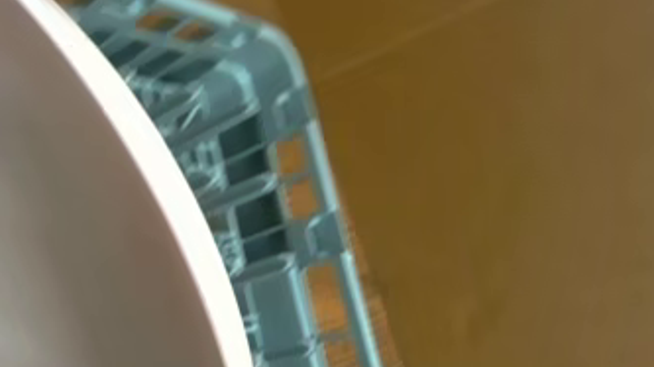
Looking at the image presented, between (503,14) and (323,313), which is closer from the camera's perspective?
(323,313)

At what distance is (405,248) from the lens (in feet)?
2.066

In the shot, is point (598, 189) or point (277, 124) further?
point (598, 189)

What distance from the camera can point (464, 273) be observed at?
60.9cm

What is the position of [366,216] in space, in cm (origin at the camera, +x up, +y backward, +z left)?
(-3.4, -64.2, -3.8)

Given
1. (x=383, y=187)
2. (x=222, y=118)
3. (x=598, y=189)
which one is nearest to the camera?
(x=222, y=118)

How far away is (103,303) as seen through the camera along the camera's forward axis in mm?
91

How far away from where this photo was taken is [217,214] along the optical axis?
45.0cm

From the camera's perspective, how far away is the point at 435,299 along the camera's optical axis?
0.623 m

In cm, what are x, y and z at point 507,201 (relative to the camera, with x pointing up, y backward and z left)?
(-1.6, -58.3, -15.8)

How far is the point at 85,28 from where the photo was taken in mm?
357

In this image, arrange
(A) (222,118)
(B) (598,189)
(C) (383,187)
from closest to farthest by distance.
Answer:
(A) (222,118) → (B) (598,189) → (C) (383,187)

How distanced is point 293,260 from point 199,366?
34.1 cm

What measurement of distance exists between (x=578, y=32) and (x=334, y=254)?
10.88 inches

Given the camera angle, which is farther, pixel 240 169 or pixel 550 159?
pixel 550 159

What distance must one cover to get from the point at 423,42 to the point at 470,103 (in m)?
0.069

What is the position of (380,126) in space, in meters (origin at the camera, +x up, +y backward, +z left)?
(0.054, -0.622, -0.049)

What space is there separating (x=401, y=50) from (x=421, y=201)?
0.464 ft

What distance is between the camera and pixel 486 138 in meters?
0.580

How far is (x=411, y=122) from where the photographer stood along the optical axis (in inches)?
23.92

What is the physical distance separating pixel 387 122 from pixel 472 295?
0.180m

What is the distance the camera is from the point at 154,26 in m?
0.401

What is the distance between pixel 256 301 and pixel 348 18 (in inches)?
11.89
